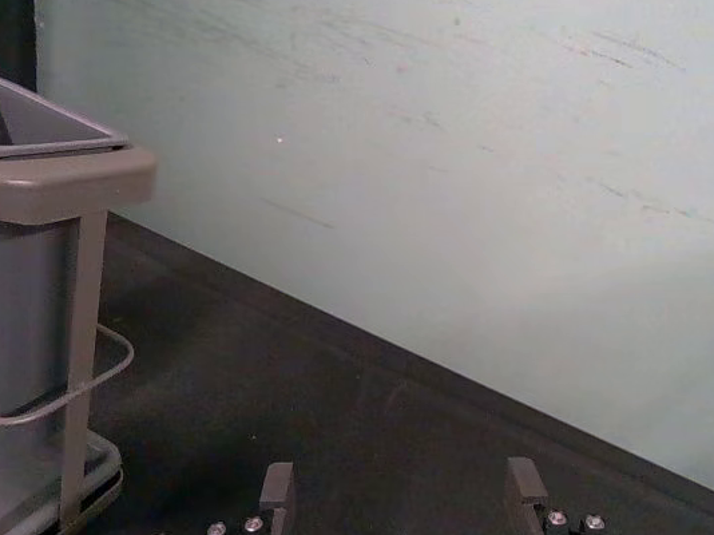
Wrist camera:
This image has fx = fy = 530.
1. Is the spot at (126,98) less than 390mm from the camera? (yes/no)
no
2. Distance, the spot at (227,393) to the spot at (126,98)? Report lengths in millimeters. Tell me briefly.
Around 635mm.
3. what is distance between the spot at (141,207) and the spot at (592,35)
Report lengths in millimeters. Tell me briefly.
Roughly 688mm.
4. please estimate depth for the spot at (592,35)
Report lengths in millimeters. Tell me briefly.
Somewhere near 579mm.
